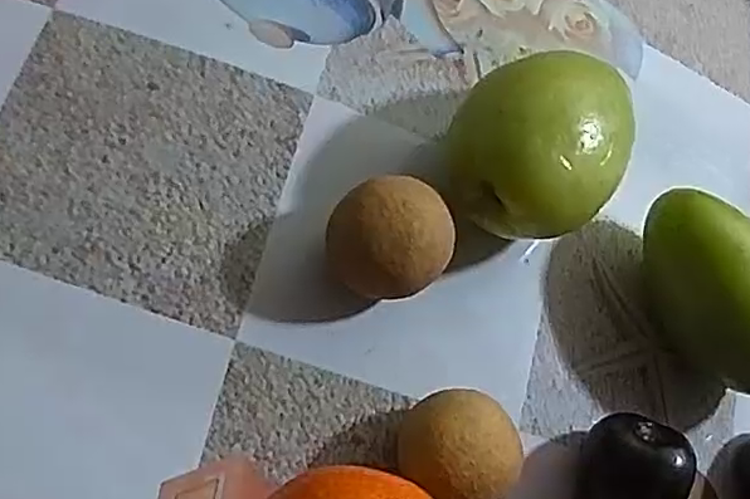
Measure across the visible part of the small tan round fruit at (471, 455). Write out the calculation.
True span ≈ 2.6 cm
Opposite edges: (408, 408), (512, 486)
Span in pixels = √((512 - 408)² + (486 - 408)²) = 130 px
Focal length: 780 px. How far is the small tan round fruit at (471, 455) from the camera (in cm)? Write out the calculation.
Distance from the camera = focal length × true span / span in pixels = 780 × 2.6 / 130 = 15.6 cm
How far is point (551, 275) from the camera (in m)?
0.184
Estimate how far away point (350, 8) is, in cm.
18.4
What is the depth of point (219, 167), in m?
0.166
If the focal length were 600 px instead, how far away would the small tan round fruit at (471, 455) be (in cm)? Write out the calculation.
Distance from the camera = focal length × true span / span in pixels = 600 × 2.6 / 130 = 12.0 cm
